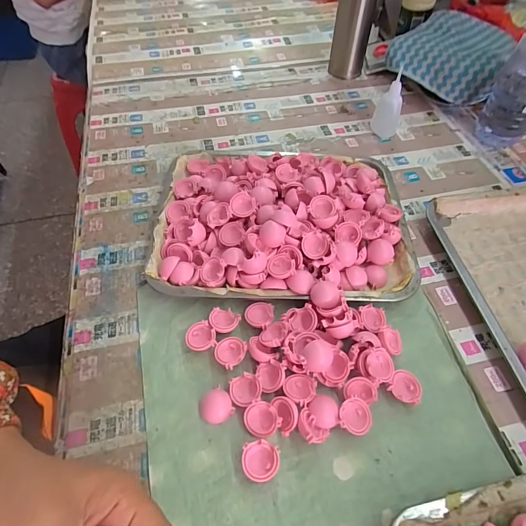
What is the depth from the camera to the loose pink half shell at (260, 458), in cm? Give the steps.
Opposite edges: (261, 438), (260, 483)
True size across the view: about 3.6 cm
Apparent size = sqrt((261 - 260)^2 + (483 - 438)^2) = 45 px
Focal length: about 370 px
Distance from the camera = focal length * true size / apparent size = 370 * 3.6 / 45 = 29.6 cm
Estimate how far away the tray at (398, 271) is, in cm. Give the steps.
Opposite edges: (150, 239), (414, 247)
True size across the view: about 32.0 cm
Apparent size = sqrt((414 - 150)^2 + (247 - 239)^2) = 264 px
Distance from the camera = focal length * true size / apparent size = 370 * 32.0 / 264 = 44.8 cm
